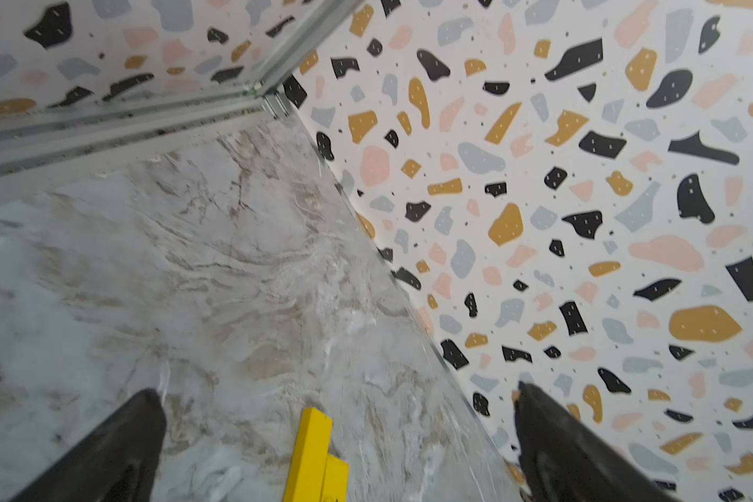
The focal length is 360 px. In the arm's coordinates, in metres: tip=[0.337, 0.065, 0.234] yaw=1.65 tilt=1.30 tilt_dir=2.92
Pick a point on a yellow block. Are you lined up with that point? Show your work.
Yellow block: at (309, 488)
Spot straight below the gripper: (58, 472)
Error right in the image ≈ 0.191 m
Error up in the image ≈ -0.001 m
Image right, in the arm's axes = (cos(yaw), sin(yaw)) = (cos(1.65), sin(1.65)) = (-0.079, 0.997)
Image up, in the arm's axes = (-sin(yaw), cos(yaw)) = (-0.997, -0.079)
Move = error right × image right + error up × image up = 0.191 × (-0.079, 0.997) + (-0.001) × (-0.997, -0.079) = (-0.014, 0.191) m
New position = tip + move = (0.337, 0.065) + (-0.014, 0.191) = (0.323, 0.256) m
Length of the move = √((-0.014)² + 0.191²) = 0.192 m
Lined up (within 0.02 m)? 0.192 ≥ 0.02, so no
